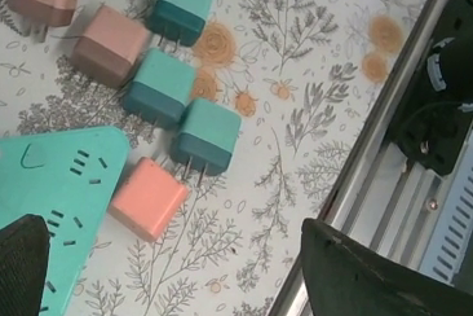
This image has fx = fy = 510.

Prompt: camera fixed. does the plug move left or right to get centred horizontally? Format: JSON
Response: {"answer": "right"}

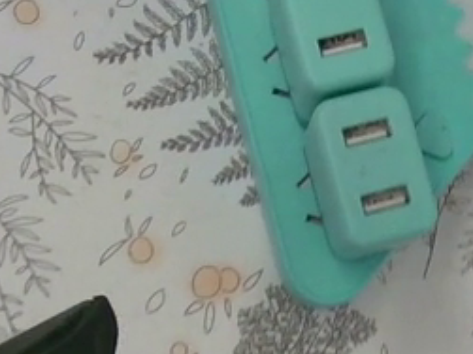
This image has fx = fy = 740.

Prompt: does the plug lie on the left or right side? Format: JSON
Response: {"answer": "right"}

